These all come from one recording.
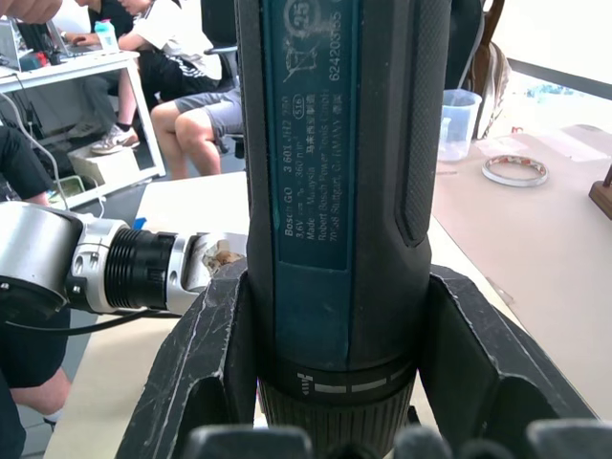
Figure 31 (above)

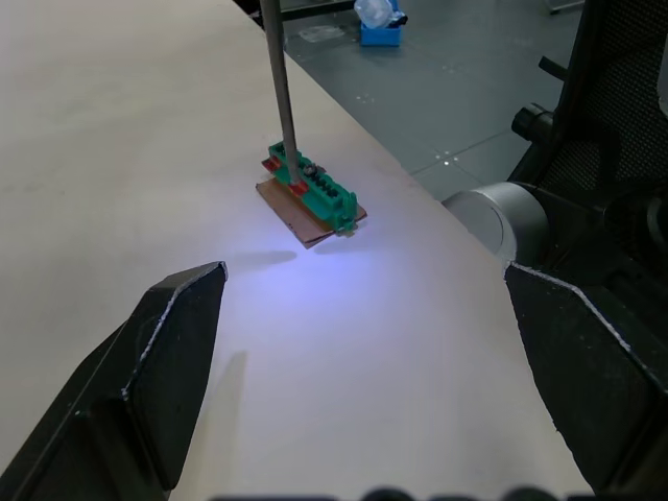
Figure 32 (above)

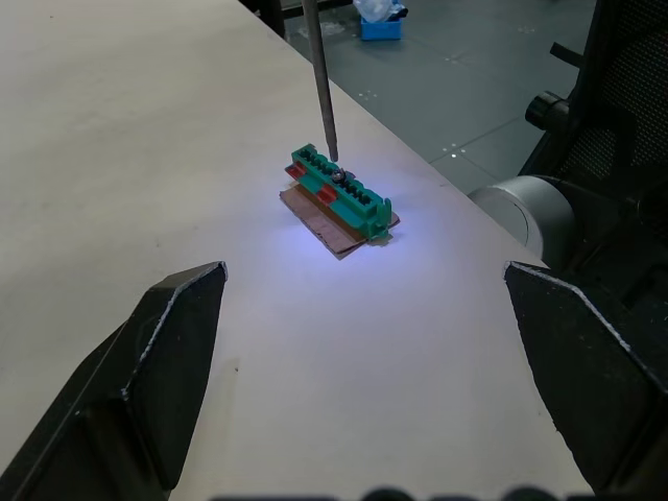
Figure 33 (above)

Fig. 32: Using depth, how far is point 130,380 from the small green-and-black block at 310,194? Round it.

~0.11 m.

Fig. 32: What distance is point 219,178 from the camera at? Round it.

~0.18 m.

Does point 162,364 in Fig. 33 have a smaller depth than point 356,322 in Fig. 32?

Yes.

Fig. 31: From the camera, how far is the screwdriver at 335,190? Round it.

~0.06 m.

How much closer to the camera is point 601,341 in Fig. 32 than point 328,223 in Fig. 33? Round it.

0.09 m.

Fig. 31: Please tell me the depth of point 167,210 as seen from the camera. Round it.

~0.53 m.

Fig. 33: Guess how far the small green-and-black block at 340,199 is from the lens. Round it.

~0.16 m.

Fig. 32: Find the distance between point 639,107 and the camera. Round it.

~0.36 m.

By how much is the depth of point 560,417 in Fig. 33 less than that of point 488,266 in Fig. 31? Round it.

0.33 m.

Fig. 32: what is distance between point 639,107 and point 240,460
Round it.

~0.44 m.

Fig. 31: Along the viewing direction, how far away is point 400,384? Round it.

~0.08 m.

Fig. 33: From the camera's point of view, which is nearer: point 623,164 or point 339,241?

Point 339,241.

